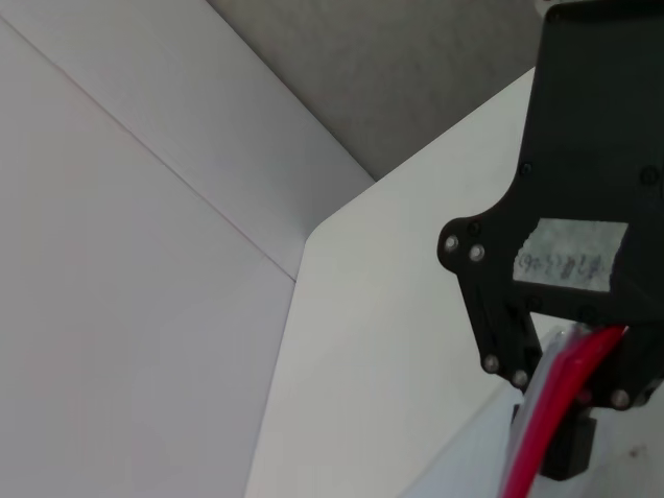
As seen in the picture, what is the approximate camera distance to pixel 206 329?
54.6cm

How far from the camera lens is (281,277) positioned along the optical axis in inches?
26.34

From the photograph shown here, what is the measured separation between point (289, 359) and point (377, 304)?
107mm

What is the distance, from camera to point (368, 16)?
780mm

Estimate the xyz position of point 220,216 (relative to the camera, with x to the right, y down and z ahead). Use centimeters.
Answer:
(-11.2, -3.3, 63.8)

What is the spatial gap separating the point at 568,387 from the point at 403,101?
0.724 metres

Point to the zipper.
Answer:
(541, 417)

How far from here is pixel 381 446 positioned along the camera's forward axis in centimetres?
39.3

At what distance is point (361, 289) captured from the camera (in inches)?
21.97

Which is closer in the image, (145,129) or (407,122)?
(145,129)

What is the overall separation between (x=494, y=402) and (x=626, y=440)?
3.29 inches

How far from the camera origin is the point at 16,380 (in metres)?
0.396

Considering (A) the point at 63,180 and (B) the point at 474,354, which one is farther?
(A) the point at 63,180

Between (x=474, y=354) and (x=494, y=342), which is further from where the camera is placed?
(x=474, y=354)

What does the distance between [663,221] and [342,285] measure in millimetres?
447

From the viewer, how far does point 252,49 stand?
83.2cm

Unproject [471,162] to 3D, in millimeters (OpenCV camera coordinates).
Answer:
(124, -77, 567)

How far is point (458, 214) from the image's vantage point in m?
0.519
